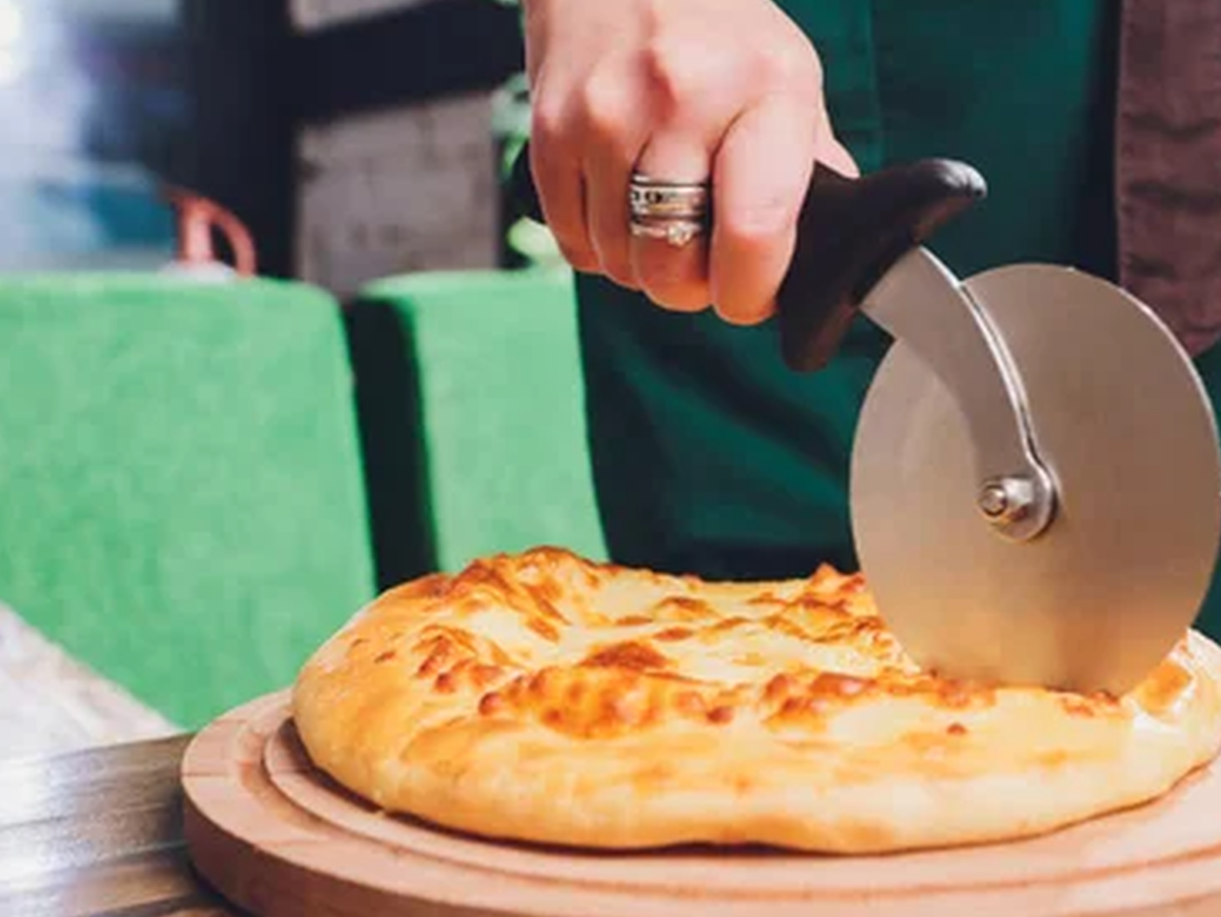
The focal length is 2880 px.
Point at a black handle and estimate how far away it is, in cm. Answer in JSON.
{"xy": [841, 242], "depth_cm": 78.2}
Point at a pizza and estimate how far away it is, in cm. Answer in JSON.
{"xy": [720, 717], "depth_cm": 75.6}
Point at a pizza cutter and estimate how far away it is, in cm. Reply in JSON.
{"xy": [1008, 440], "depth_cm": 78.3}
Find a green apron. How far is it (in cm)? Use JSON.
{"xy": [1028, 105], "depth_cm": 106.4}
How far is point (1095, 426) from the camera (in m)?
0.777
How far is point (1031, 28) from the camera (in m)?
1.057
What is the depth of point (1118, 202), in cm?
105.3
